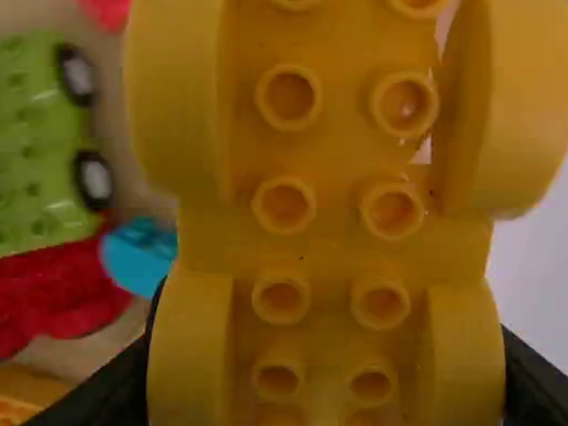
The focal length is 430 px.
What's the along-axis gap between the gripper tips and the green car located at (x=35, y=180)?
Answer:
3.3 inches or so.
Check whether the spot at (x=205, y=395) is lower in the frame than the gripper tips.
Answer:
Yes.
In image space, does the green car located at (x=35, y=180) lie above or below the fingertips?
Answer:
In the photo, the green car located at (x=35, y=180) is above the fingertips.
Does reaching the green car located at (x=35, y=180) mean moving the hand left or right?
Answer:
Left, I think.
